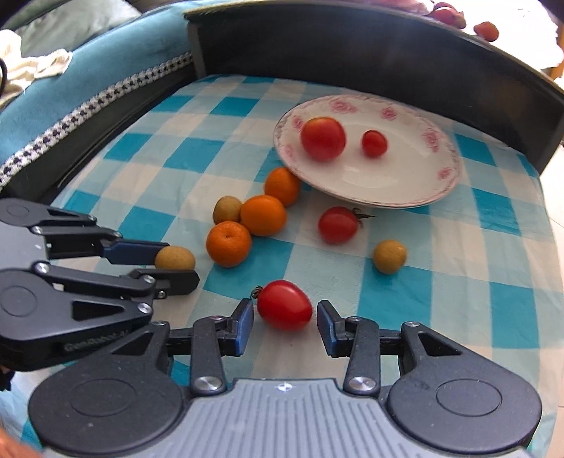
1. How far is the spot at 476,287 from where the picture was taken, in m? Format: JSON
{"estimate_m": 0.166}
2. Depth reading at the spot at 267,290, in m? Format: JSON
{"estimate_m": 0.137}
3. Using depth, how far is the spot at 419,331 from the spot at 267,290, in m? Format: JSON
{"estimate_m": 0.080}
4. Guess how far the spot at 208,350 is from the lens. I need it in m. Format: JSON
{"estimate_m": 0.072}
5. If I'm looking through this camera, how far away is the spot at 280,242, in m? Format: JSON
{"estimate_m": 0.205}
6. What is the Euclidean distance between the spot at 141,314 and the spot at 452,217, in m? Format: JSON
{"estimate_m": 0.248}
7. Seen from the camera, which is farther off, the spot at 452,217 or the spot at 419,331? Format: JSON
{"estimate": "spot at 452,217"}
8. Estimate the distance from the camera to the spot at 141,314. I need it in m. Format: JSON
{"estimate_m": 0.106}
